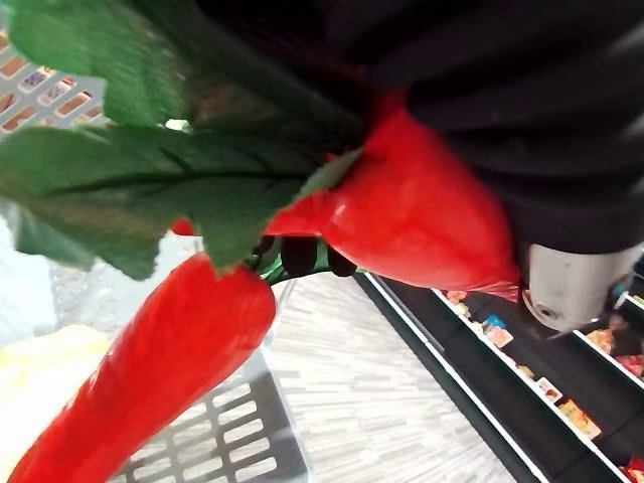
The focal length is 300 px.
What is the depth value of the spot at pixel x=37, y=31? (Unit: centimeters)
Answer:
6
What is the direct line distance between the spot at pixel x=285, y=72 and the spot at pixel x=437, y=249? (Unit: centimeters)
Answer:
5
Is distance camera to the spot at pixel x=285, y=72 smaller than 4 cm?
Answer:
No.
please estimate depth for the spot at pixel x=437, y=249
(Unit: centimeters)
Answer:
7
